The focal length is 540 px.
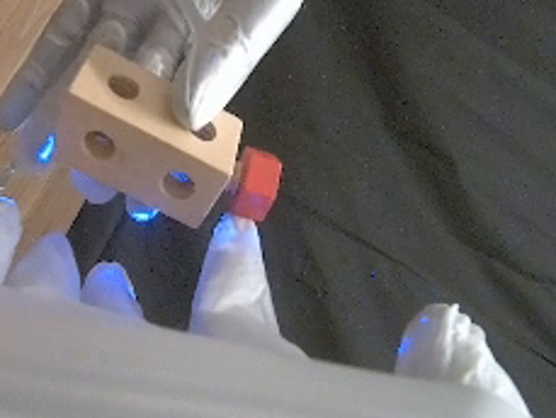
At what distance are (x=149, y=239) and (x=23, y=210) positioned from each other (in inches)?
8.93

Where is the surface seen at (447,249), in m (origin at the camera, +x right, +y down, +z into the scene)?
(0.228, 0.053, 0.819)

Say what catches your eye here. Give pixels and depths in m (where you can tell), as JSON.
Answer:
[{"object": "block", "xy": [149, 147], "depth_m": 0.194}, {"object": "red screw", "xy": [258, 185]}]

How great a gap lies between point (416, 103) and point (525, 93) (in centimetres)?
18.0

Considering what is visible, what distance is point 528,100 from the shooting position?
92.4cm

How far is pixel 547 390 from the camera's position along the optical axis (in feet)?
2.621

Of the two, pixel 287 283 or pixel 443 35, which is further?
pixel 443 35

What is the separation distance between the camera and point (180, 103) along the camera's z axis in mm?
197

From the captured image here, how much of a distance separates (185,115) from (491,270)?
0.718 m

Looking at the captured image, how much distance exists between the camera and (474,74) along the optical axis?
913 millimetres

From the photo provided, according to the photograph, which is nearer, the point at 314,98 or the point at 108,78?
the point at 108,78

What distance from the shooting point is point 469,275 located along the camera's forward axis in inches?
32.13

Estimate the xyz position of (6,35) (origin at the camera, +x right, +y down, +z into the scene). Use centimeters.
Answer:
(-18.2, -10.7, 33.5)

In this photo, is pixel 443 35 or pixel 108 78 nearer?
pixel 108 78

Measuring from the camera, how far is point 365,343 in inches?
29.33

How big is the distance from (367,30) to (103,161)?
756 mm

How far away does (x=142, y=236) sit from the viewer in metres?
0.699

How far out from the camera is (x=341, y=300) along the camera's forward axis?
0.752 metres
